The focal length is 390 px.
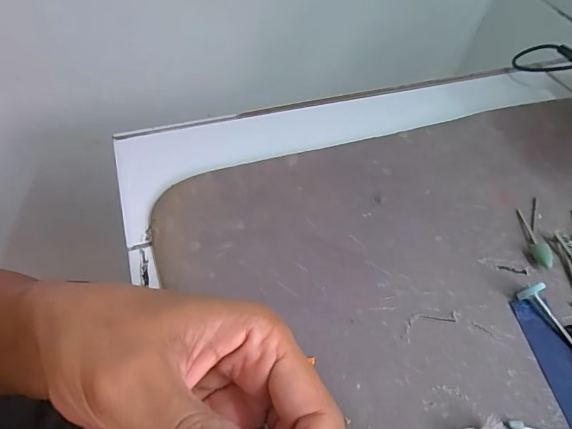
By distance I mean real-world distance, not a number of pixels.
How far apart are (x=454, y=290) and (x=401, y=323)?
0.041 m

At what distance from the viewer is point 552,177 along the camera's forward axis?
286 mm

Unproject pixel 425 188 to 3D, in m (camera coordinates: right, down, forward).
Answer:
(0.096, -0.018, 0.272)

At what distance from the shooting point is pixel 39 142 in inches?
18.72

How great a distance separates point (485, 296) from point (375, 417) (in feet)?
0.314

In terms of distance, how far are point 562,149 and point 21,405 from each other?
51.9cm

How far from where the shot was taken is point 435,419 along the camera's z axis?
182mm

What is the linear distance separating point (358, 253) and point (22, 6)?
0.363 metres

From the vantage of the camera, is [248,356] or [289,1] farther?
[289,1]

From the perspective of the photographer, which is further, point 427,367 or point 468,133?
point 468,133

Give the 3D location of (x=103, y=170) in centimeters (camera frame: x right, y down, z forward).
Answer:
(-25.7, -6.1, 53.3)

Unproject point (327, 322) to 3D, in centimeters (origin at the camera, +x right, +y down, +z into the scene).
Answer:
(2.2, 5.7, 20.6)

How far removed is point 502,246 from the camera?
247mm

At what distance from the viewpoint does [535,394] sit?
0.192m

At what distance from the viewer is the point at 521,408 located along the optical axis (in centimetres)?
18.8

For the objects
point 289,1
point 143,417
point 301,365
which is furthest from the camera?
point 289,1

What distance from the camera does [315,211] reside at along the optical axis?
0.249 metres

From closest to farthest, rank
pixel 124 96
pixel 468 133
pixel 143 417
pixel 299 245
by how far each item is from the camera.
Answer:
pixel 143 417
pixel 299 245
pixel 468 133
pixel 124 96

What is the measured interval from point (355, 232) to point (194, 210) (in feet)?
0.337

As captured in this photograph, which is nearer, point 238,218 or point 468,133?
point 238,218

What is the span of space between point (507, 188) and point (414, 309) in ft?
0.415

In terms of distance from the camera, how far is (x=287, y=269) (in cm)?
22.4

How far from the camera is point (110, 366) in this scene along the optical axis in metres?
0.115
